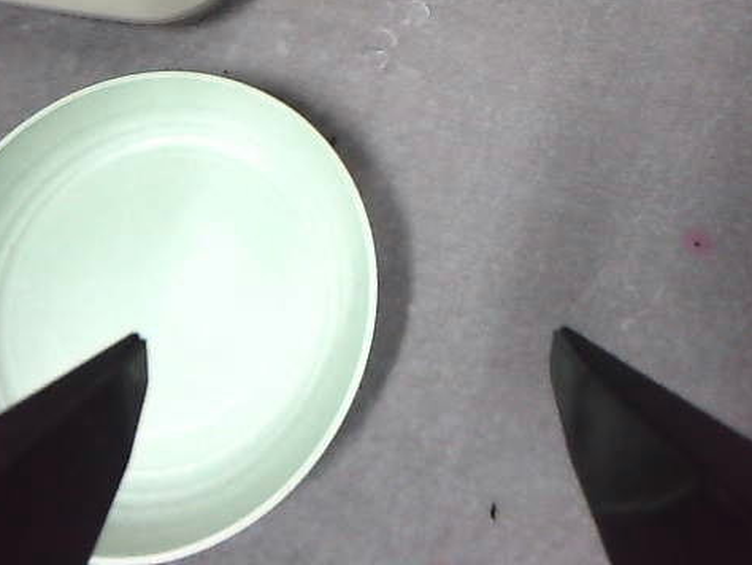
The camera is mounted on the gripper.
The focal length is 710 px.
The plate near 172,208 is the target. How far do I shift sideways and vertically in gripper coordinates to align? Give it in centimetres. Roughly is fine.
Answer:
Move 8 cm left and 6 cm down.
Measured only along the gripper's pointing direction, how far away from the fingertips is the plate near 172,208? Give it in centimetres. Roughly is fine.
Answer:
Around 20 cm forward.
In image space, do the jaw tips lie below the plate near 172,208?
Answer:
Yes.
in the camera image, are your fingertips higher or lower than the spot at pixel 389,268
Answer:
The fingertips are lower in the camera image.
